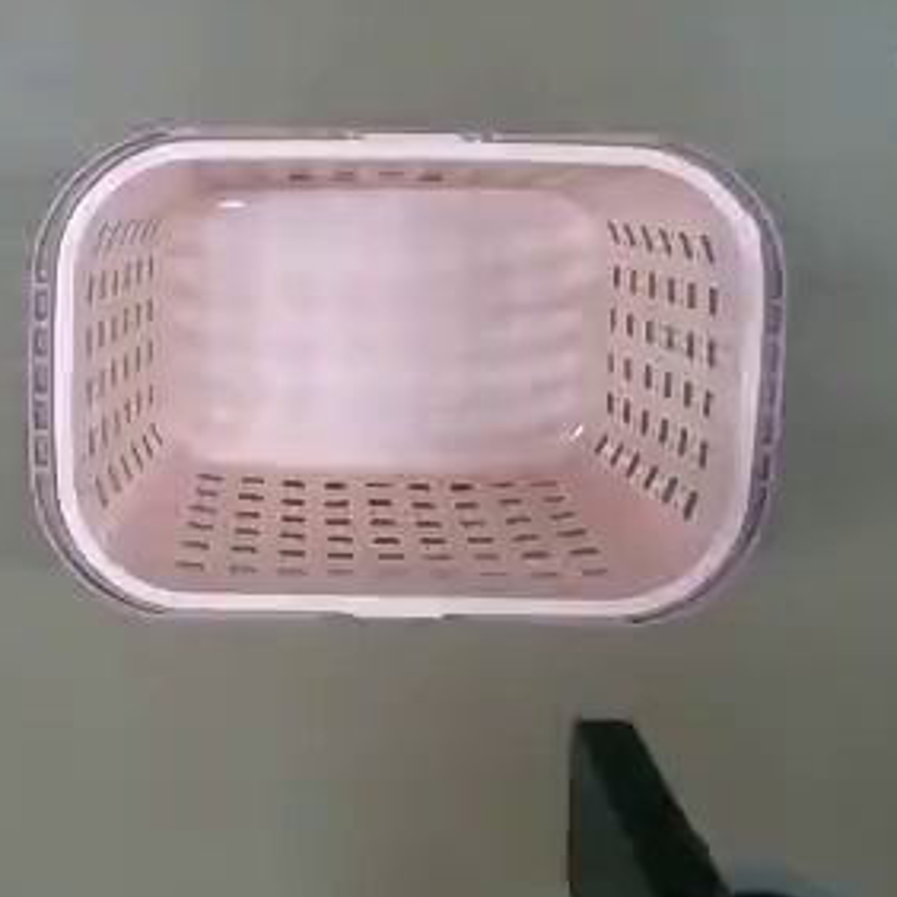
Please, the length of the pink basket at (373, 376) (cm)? 30
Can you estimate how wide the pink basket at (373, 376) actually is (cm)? 20
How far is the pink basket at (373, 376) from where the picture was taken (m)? 0.67
